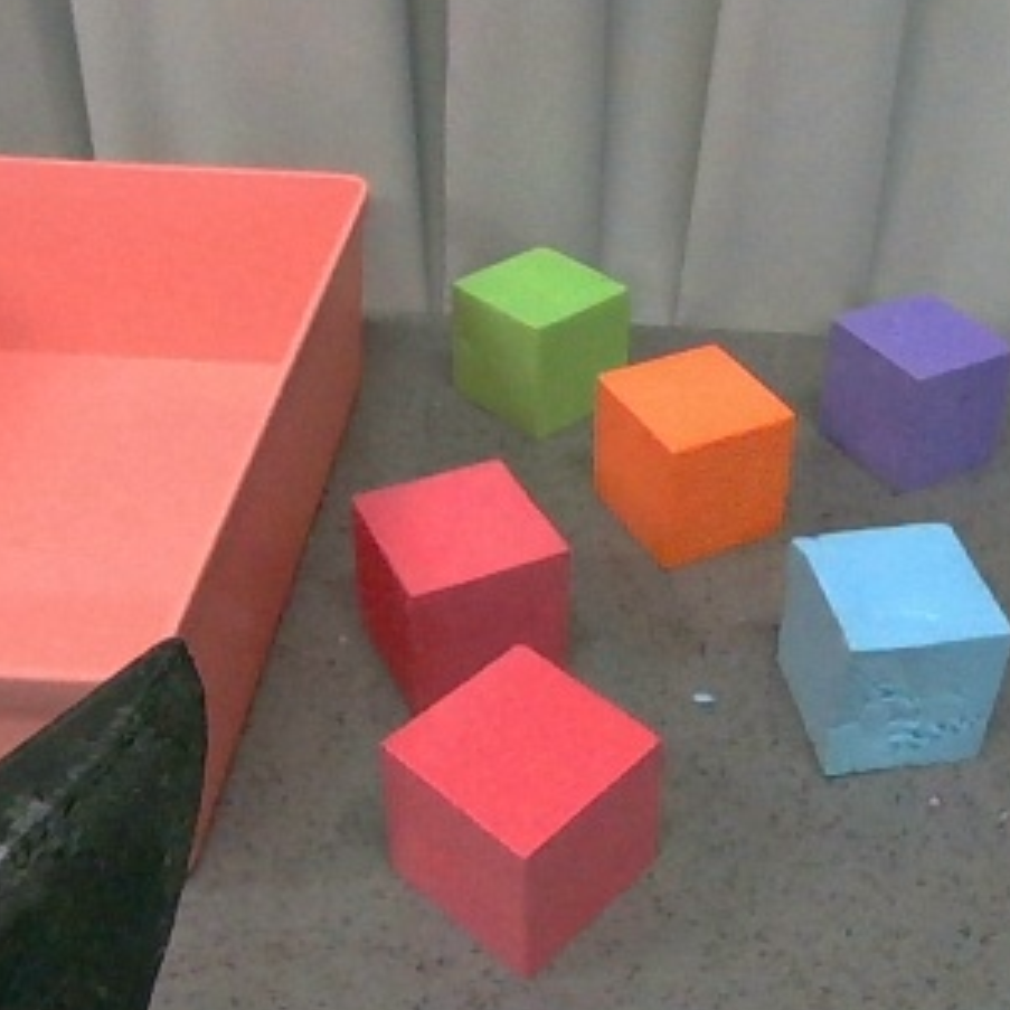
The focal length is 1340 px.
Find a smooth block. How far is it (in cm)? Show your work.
Location: (521, 783)
Edges: (426, 894), (613, 706)
Size in the image = sqrt((613 - 426)**2 + (894 - 706)**2) = 265 px
Actual size ~ 8.0 cm
Depth = focal length * actual size / size in the image = 1340 * 8.0 / 265 = 40.5 cm
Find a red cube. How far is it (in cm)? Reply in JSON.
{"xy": [464, 565], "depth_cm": 45.6}
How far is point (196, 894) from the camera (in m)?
0.409
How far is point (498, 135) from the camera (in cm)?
66.0
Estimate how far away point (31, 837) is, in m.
0.075
